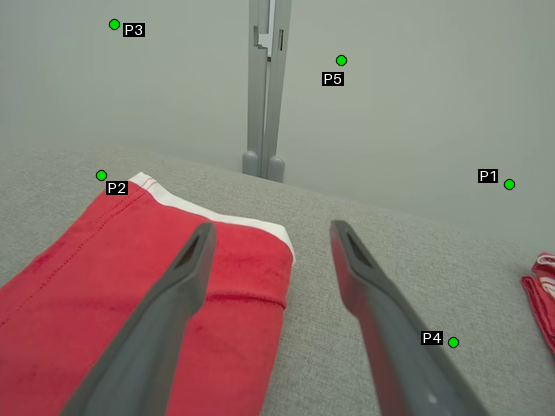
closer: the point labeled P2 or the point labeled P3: The point labeled P2.
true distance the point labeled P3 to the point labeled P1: 0.893 m.
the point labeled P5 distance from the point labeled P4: 0.491 m.
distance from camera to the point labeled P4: 0.209 m.
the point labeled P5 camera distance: 0.531 m.
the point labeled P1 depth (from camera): 0.580 m.
